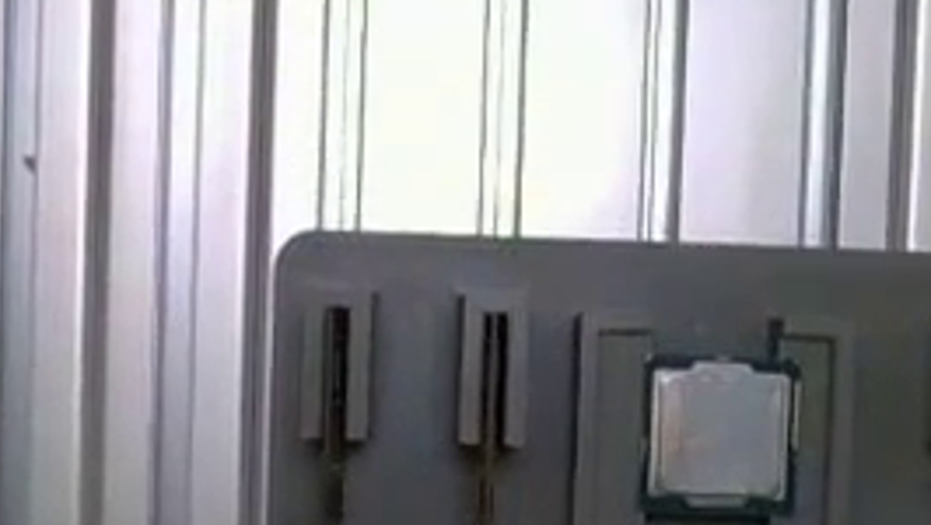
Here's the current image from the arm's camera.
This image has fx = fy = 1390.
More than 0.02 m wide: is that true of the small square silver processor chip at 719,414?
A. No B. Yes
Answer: B
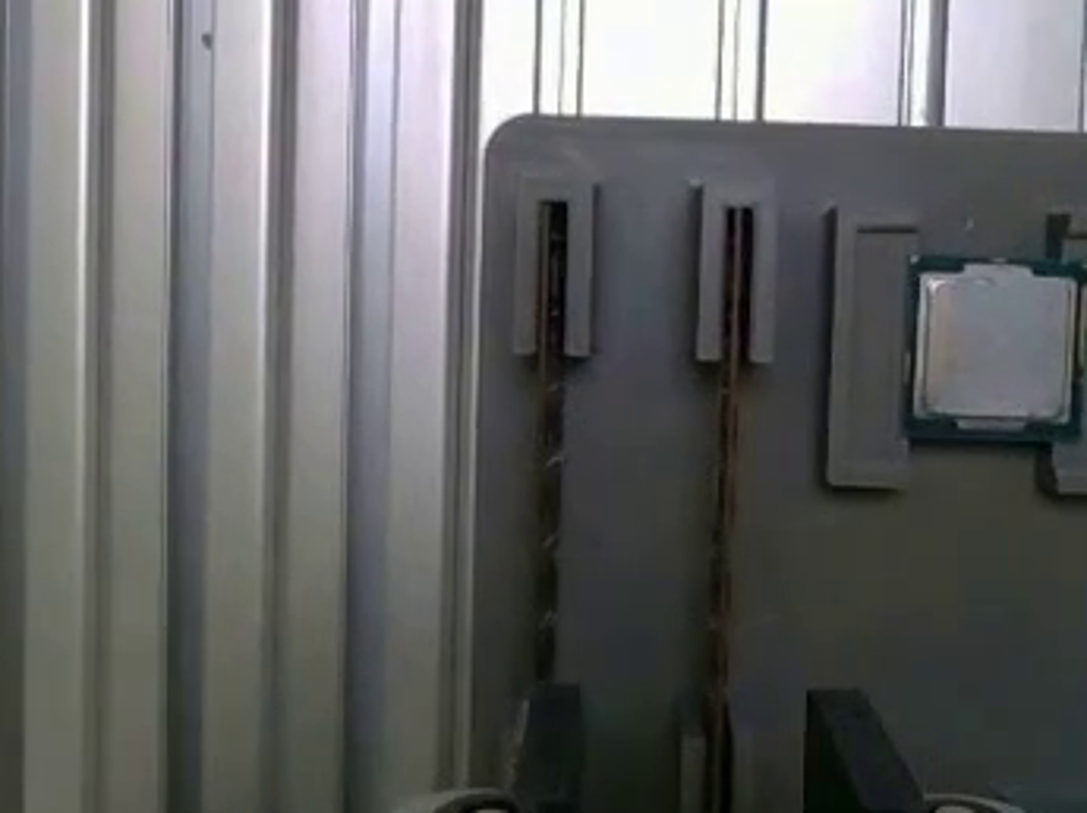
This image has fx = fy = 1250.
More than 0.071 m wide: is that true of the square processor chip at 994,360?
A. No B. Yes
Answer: A
